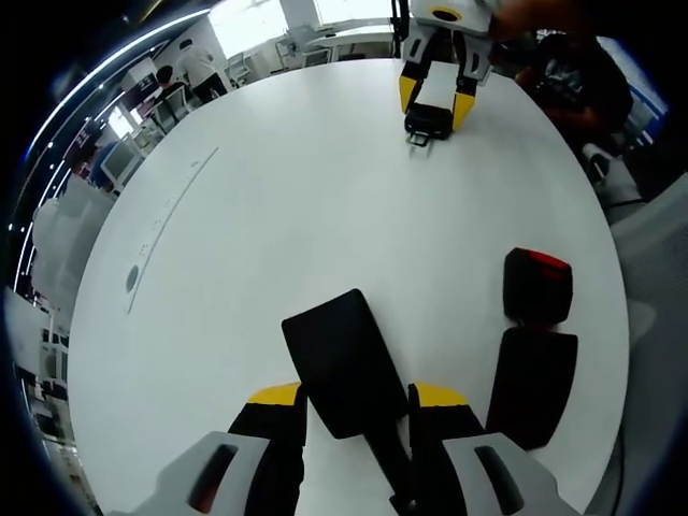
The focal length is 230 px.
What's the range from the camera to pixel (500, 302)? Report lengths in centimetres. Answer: Looks like 13.5 centimetres.
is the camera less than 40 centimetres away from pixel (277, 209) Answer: Yes
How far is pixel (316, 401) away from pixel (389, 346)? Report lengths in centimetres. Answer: 5.8 centimetres or so.
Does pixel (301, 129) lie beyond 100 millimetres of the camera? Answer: Yes
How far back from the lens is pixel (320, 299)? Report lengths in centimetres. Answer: The depth is 15.7 centimetres.
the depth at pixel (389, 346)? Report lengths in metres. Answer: Maybe 0.138 metres.
